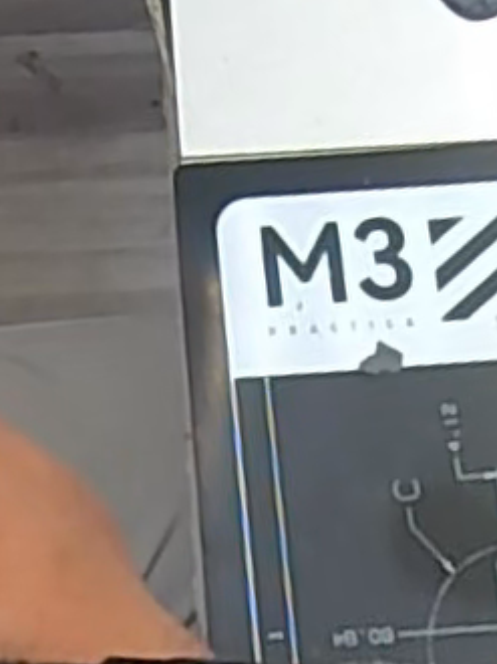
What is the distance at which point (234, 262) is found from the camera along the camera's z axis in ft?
1.007

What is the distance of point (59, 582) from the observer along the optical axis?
13.4 centimetres

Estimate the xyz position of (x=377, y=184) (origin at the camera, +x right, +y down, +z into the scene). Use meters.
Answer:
(0.031, -0.036, 0.310)

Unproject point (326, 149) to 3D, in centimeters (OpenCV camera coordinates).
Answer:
(1.9, -4.5, 31.3)

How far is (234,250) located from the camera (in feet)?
1.006

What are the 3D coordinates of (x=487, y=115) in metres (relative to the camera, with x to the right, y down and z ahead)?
(0.060, -0.054, 0.317)

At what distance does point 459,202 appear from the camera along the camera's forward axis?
310 millimetres

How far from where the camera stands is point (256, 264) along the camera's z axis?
1.003 feet

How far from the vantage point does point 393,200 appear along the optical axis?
1.013 ft

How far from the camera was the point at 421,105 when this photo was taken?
0.316 metres

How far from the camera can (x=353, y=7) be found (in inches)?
12.88

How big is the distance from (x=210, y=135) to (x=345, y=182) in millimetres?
36

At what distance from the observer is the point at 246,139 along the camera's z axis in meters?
0.315
